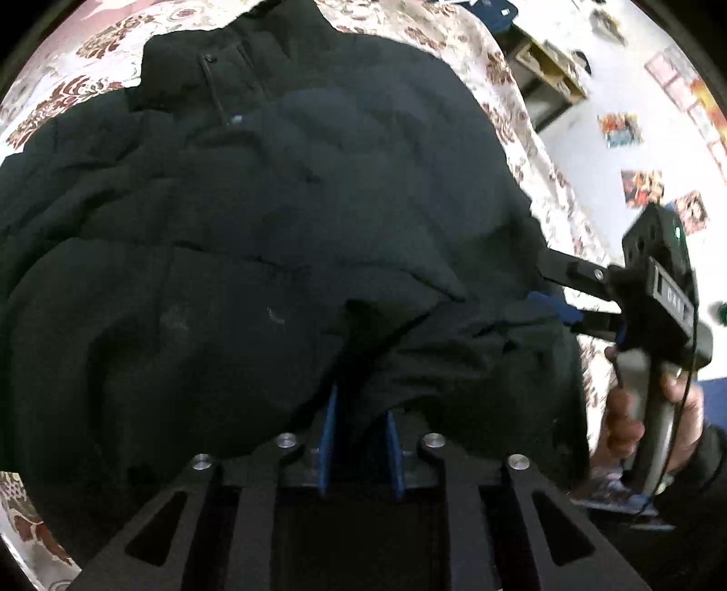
In terms of distance to the camera, between pixel (511, 136) and pixel (425, 82) the larger belongs to pixel (511, 136).
In terms of distance to the camera, between pixel (541, 132) and pixel (492, 276) the larger belongs to pixel (541, 132).
Seen from the camera, pixel (348, 235) lies at a depth of 16.5 cm.
The Euclidean distance from pixel (205, 132) to pixel (492, 276) measures 25.0 cm.
Straight-line distance, pixel (348, 235) to pixel (541, 132): 215.1 cm.
The z-distance from the camera to pixel (320, 98) is 17.7 cm.
